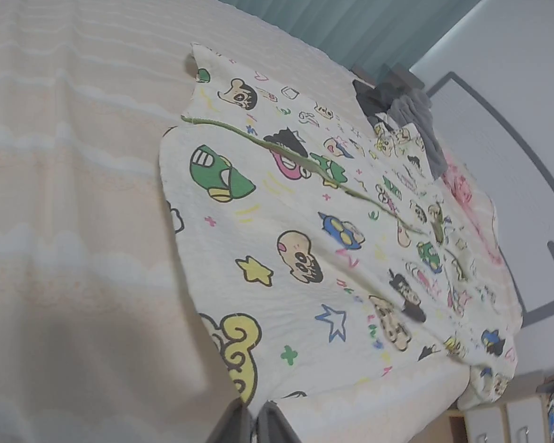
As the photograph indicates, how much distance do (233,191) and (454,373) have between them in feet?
1.035

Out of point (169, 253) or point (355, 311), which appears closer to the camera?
point (169, 253)

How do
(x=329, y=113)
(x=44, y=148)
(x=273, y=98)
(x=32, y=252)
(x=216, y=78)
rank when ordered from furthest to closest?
(x=329, y=113) → (x=273, y=98) → (x=216, y=78) → (x=44, y=148) → (x=32, y=252)

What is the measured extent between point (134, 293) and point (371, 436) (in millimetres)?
176

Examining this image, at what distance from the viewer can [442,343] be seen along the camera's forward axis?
0.213 m

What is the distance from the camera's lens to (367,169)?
339mm

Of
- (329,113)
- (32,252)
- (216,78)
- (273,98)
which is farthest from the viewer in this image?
(329,113)

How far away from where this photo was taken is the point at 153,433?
0.215 ft

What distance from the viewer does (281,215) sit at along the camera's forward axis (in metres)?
0.172

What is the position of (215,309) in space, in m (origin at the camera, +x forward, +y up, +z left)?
(0.101, -0.039, 0.027)

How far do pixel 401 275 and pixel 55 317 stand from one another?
0.891 ft

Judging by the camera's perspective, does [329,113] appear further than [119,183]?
Yes

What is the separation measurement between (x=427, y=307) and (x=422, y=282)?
1.42 inches

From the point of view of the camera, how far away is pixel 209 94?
22.9 cm

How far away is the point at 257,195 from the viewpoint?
0.170 m

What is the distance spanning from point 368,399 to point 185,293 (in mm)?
138

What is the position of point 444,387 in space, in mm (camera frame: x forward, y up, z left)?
(197, -168, -190)

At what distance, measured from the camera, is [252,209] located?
16.1 centimetres

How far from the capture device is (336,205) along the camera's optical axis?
0.775 ft

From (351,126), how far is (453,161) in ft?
2.417

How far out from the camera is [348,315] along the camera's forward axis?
0.143m

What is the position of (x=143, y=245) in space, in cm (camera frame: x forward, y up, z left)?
(11.5, -1.0, 6.8)

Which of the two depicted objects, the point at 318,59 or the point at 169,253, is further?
the point at 318,59
